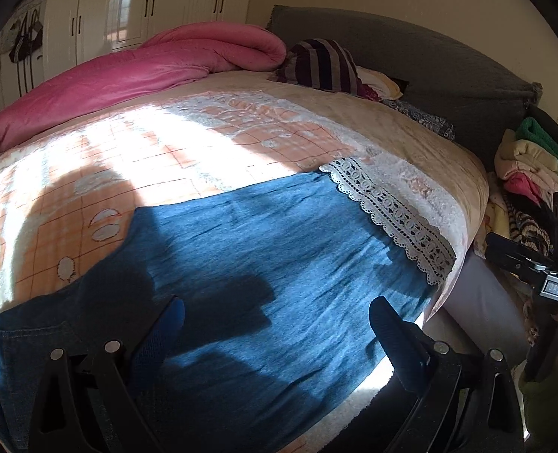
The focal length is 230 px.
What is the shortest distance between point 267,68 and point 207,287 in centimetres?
128.9

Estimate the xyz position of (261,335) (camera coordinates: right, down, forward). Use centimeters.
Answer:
(-1.2, 7.7, 14.8)

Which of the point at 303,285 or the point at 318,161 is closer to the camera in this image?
the point at 303,285

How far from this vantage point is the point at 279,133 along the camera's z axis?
1.333 feet

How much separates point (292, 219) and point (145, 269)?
147 millimetres

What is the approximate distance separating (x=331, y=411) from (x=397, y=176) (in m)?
0.381

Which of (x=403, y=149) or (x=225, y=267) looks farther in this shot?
(x=403, y=149)

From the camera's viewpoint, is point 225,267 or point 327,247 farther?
point 327,247

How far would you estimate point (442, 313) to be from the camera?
2.130 feet

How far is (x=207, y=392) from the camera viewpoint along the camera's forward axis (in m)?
0.115

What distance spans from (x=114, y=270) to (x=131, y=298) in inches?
1.32

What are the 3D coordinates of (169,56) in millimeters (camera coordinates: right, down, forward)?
(-416, -659, 630)

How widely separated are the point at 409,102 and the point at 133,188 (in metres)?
1.360

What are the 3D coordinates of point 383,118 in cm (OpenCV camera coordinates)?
(37.7, -39.3, 70.5)

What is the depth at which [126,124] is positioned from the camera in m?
0.389

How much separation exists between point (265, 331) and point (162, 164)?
270 millimetres

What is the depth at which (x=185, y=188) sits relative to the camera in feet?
0.865

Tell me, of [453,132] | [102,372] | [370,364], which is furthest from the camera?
[453,132]

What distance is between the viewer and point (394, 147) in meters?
0.487

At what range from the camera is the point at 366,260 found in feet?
0.691

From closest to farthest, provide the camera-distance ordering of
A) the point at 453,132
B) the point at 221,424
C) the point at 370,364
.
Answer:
the point at 221,424, the point at 370,364, the point at 453,132

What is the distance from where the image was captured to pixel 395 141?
0.523m

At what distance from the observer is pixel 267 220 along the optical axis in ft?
0.737
